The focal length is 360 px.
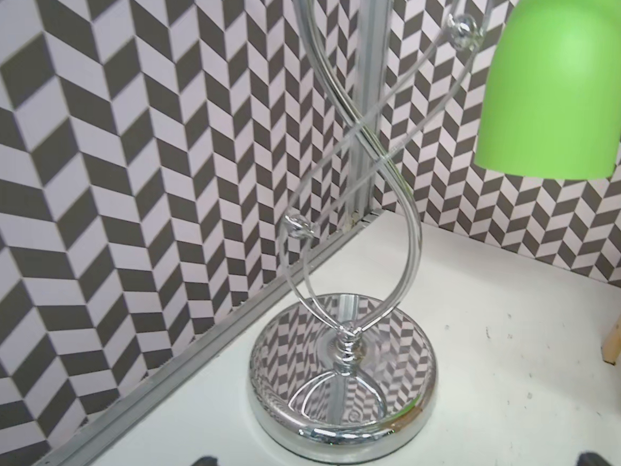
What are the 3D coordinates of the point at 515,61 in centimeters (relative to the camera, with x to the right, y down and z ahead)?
(10.8, -8.4, 17.6)

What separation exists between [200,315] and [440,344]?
234 millimetres

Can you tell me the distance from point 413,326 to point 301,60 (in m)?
0.29

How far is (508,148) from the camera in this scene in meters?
0.18

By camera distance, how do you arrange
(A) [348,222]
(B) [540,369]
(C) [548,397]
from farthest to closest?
(A) [348,222], (B) [540,369], (C) [548,397]

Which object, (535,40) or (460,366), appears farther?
(460,366)

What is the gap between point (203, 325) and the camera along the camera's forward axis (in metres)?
0.38

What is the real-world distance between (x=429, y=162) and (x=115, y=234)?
0.40 m

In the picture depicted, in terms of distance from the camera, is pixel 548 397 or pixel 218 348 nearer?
pixel 548 397

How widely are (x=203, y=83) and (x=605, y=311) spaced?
0.47 m

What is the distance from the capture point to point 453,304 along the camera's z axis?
1.187ft

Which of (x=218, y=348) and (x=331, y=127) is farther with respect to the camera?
(x=331, y=127)

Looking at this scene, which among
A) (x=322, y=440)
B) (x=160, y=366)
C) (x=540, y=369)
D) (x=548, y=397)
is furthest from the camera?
(x=160, y=366)

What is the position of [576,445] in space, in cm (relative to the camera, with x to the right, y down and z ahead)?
(19.7, 14.8, 22.7)

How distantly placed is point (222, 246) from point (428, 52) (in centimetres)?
25.1

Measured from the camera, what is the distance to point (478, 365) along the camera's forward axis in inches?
11.50

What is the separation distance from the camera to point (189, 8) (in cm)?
29.4

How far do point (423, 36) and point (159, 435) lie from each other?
486mm

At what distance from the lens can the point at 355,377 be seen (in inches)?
10.42

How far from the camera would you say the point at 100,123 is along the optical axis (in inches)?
10.39

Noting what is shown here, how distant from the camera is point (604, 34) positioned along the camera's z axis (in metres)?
0.16

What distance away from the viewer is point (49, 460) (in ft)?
0.88

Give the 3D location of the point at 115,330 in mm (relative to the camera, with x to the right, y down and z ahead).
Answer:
(-146, 73, 306)
